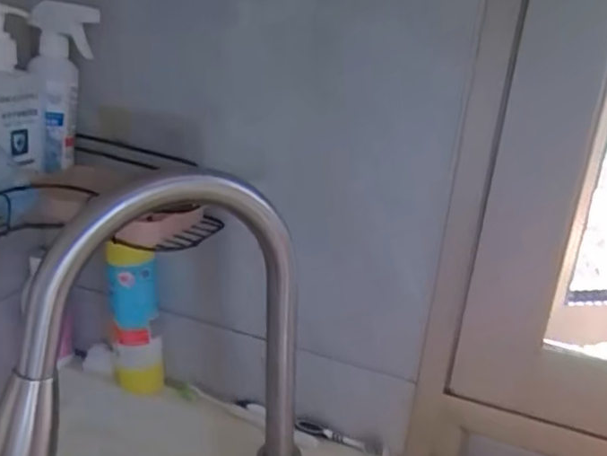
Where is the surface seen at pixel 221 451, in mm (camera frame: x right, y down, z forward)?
(-101, 271, 732)

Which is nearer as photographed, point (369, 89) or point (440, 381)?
point (440, 381)

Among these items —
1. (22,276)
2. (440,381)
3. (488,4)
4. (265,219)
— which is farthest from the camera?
(22,276)

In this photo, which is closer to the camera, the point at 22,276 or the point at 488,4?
the point at 488,4

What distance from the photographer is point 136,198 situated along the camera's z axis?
414 mm

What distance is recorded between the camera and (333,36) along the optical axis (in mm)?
696

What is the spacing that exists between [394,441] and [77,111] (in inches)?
20.49

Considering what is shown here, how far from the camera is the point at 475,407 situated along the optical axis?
25.46 inches

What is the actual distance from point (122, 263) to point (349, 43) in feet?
1.203

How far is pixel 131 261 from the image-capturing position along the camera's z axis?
2.203 feet

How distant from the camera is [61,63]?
651mm

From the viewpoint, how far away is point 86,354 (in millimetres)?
804

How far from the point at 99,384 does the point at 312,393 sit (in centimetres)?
28.3

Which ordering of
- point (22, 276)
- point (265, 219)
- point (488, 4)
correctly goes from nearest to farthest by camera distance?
point (265, 219)
point (488, 4)
point (22, 276)

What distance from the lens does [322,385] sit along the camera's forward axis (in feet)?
2.269

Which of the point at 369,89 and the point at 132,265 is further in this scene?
the point at 369,89

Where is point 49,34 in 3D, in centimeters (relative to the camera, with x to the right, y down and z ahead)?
(-27.9, -21.3, 65.2)

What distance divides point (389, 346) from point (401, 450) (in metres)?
0.125

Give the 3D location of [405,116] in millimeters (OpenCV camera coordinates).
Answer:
(137, -150, 821)

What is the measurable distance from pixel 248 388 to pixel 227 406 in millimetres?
34

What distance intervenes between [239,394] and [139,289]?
18.4cm

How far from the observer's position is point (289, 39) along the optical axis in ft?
2.208

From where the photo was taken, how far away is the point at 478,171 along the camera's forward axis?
59.6cm
